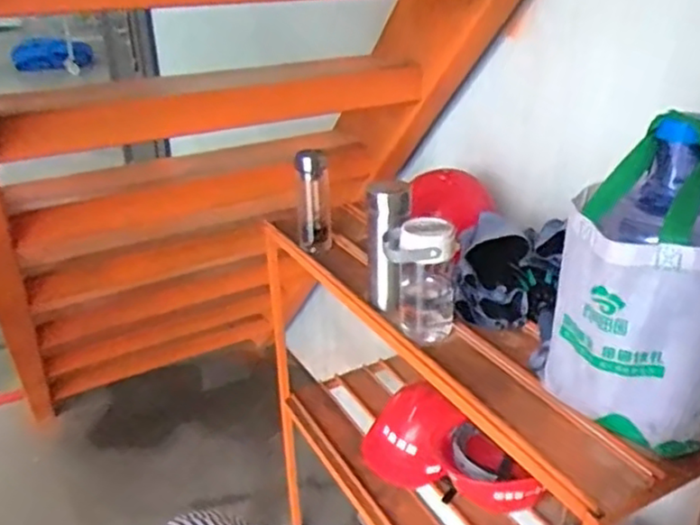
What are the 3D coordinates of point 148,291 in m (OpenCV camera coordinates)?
(-0.561, 0.082, 1.882)

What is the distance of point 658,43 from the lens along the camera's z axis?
1.085 metres

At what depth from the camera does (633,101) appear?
115.7cm

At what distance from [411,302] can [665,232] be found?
0.408 metres

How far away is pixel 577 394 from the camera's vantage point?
825 mm

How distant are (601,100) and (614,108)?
30 mm

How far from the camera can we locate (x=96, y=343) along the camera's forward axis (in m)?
2.043

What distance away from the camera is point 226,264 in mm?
1959

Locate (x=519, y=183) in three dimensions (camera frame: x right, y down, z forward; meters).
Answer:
(0.343, -0.160, 1.351)

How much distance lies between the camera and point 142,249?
166.5 cm

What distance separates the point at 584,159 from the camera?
1.242 meters

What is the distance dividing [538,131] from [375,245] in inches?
18.08

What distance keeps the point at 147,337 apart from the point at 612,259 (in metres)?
1.722

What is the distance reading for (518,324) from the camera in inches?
40.79

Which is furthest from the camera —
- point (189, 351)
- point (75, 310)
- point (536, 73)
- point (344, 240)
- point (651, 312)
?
point (189, 351)

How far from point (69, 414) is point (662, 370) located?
2.131m

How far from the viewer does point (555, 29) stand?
121.0cm

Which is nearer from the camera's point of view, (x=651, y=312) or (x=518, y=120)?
(x=651, y=312)

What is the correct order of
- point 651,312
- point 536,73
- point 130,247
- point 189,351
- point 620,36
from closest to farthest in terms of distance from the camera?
point 651,312, point 620,36, point 536,73, point 130,247, point 189,351

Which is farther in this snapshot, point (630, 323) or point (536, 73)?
point (536, 73)

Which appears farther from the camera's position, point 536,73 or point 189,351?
point 189,351

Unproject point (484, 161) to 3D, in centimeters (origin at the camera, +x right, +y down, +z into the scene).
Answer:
(28.5, -21.3, 141.0)

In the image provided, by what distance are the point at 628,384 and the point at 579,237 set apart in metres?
0.179
